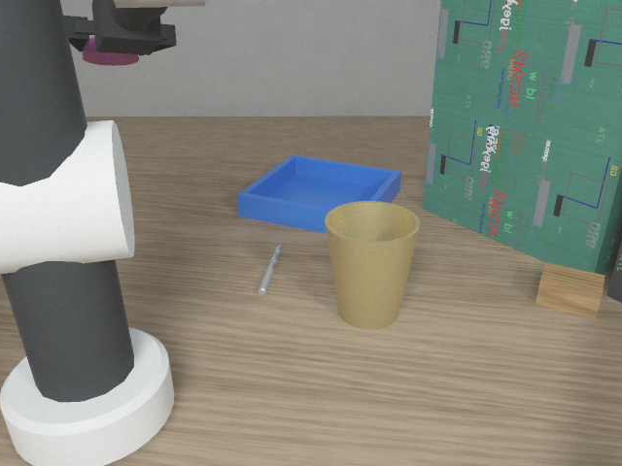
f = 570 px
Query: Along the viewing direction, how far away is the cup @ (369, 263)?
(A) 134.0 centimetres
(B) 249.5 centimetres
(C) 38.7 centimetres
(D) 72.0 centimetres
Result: (C)
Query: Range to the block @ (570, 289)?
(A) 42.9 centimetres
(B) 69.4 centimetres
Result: (A)
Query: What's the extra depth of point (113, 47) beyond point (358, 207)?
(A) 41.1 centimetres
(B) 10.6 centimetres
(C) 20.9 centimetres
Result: (C)
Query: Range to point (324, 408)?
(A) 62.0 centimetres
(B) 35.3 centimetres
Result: (B)
